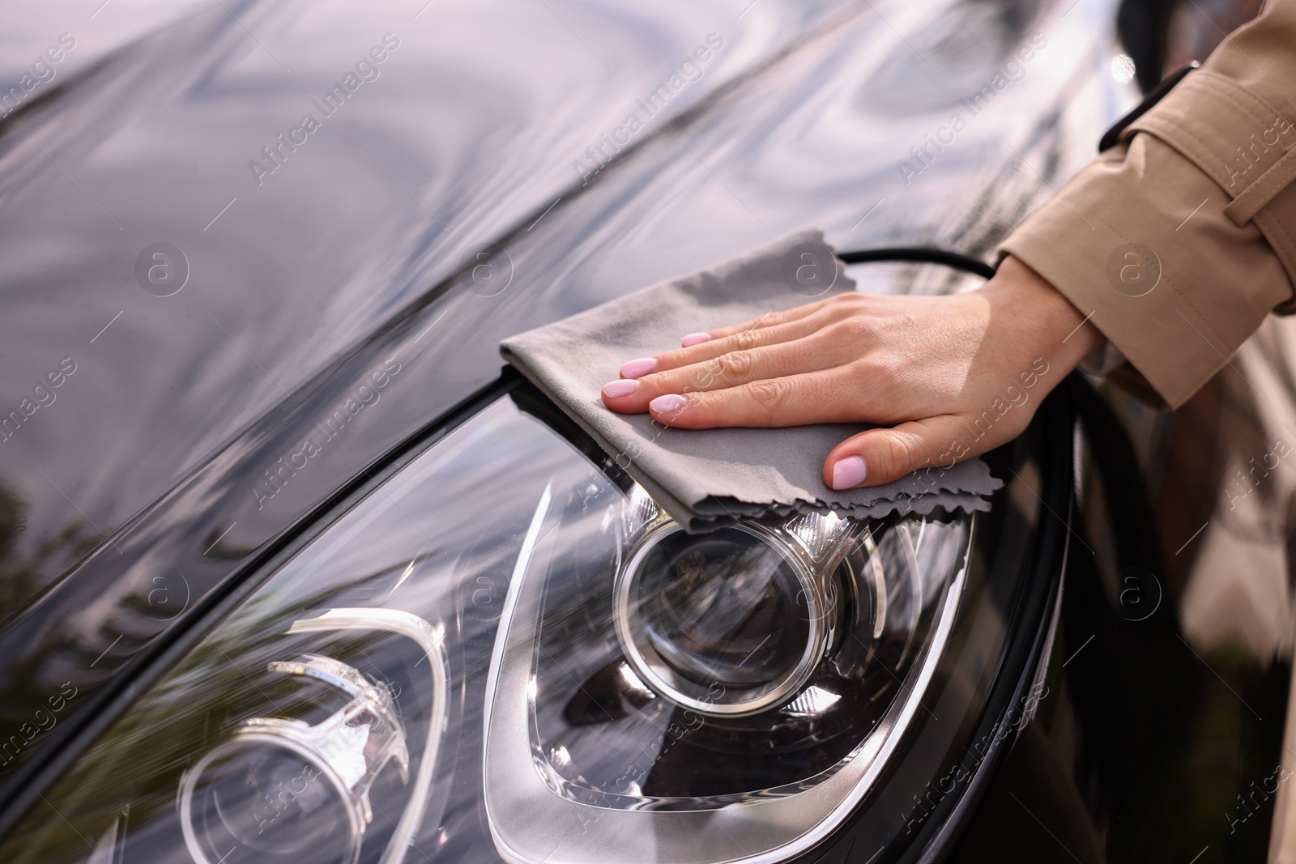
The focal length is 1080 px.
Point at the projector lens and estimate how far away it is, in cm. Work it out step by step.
Position in the image: (719, 618)
Edge pixels: (619, 589), (820, 647)
Size in pixels = sqrt((820 - 619)^2 + (647 - 589)^2) = 209 px
Actual size: about 7.2 cm
Depth = focal length * actual size / size in pixels = 1080 * 7.2 / 209 = 37.2 cm
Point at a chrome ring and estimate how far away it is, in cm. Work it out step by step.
Position in the image: (671, 678)
Edge pixels: (613, 618), (826, 641)
Size in pixels = sqrt((826 - 613)^2 + (641 - 618)^2) = 214 px
Actual size: about 7.3 cm
Depth = focal length * actual size / size in pixels = 1080 * 7.3 / 214 = 36.8 cm
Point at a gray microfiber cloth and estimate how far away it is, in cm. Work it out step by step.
Position in the image: (718, 456)
Edge pixels: (535, 328), (986, 507)
Size in pixels = sqrt((986 - 535)^2 + (507 - 328)^2) = 485 px
Actual size: about 18.1 cm
Depth = focal length * actual size / size in pixels = 1080 * 18.1 / 485 = 40.3 cm
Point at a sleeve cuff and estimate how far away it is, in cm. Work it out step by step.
Position in the image: (1155, 265)
Edge pixels: (1067, 184), (1243, 339)
Size in pixels = sqrt((1243 - 1067)^2 + (339 - 184)^2) = 235 px
Actual size: about 10.2 cm
Depth = focal length * actual size / size in pixels = 1080 * 10.2 / 235 = 46.9 cm
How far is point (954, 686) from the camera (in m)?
0.38
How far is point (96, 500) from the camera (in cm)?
37.0
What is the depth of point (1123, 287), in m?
0.47
